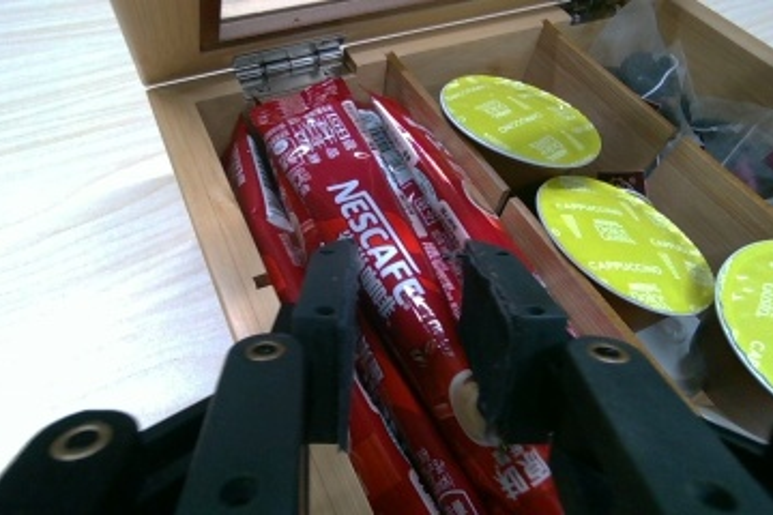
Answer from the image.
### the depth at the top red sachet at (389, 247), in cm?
10.5

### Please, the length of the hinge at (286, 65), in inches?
1.5

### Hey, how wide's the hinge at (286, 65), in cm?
1.4

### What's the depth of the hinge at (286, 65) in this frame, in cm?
14.9

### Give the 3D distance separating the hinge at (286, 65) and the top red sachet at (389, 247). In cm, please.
8.0

